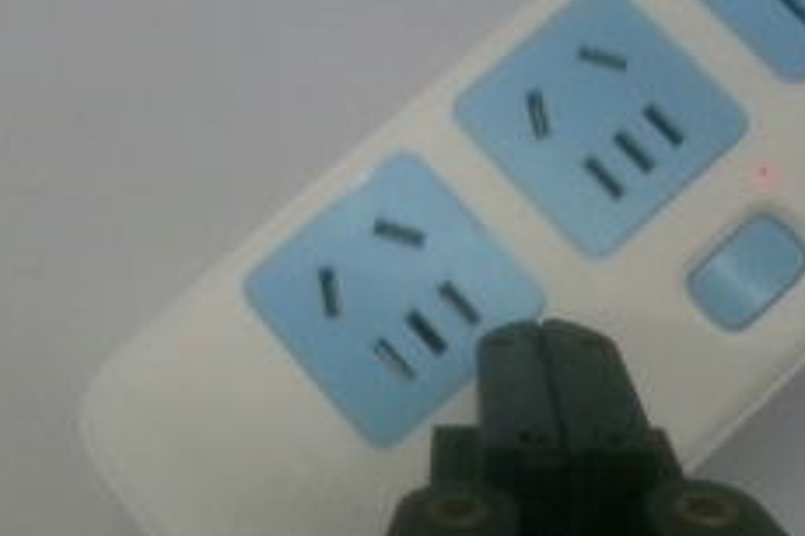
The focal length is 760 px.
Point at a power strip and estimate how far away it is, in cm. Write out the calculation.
Position in the image: (603, 127)
Edges: (460, 65), (748, 413)
Size in the image = √((748 - 460)² + (413 - 65)²) = 452 px
Real size ≈ 6.9 cm
Distance = focal length × real size / size in the image = 760 × 6.9 / 452 = 11.6 cm
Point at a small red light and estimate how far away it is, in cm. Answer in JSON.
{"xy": [764, 173], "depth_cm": 11.5}
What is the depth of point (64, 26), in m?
0.16
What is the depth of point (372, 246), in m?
0.12
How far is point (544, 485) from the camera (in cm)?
7.7
